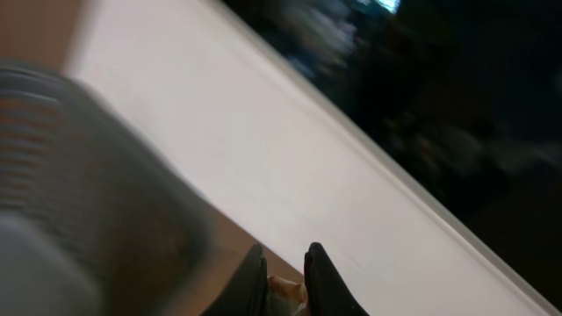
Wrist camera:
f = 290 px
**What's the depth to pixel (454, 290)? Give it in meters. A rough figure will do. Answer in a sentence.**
Measured from the camera, pixel (454, 290) is 0.67 m away.

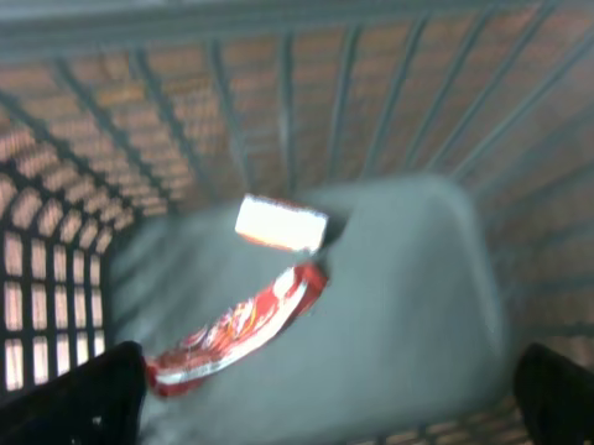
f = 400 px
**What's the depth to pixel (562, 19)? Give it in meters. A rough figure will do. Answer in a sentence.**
Measured from the camera, pixel (562, 19) is 0.21 m away.

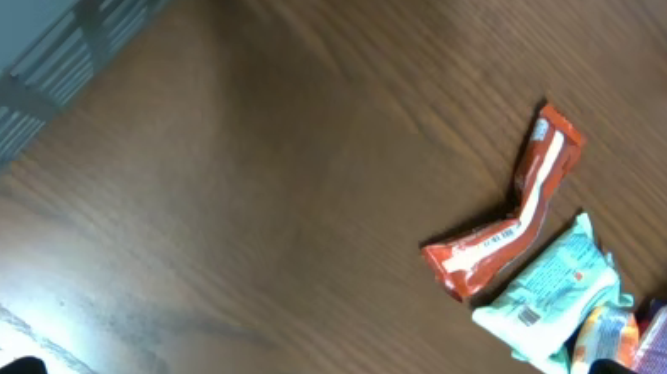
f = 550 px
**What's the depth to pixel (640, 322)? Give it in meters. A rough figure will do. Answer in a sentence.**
Measured from the camera, pixel (640, 322) is 0.47 m away.

